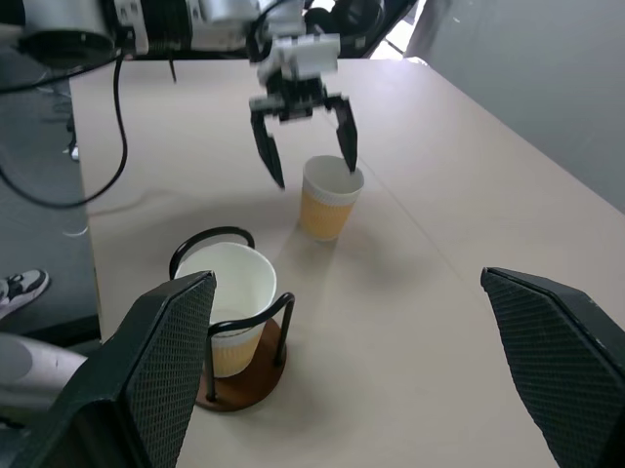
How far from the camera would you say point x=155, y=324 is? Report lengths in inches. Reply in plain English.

About 2.8 inches.

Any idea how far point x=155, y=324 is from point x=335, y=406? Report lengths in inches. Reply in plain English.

Close to 12.3 inches.

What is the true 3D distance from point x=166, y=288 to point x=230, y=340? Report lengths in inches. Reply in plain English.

About 7.6 inches apart.

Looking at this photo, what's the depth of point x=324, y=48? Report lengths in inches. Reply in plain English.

11.9 inches, roughly.

